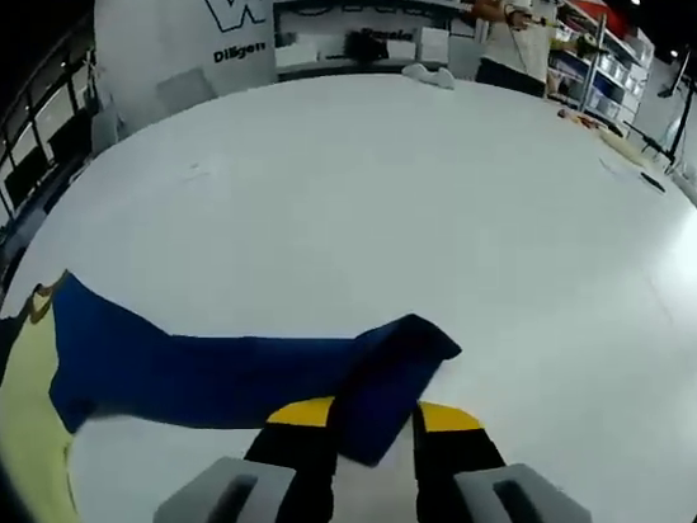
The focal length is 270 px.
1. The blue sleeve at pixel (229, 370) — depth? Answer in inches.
Roughly 4.7 in
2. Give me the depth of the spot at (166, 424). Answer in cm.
Roughly 10.5 cm
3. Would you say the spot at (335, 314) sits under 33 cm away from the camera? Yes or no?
Yes
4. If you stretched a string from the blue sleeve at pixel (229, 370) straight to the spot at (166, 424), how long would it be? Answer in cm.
Roughly 5.9 cm
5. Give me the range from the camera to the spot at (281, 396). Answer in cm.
Roughly 11.0 cm
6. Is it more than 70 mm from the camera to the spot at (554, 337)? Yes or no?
Yes
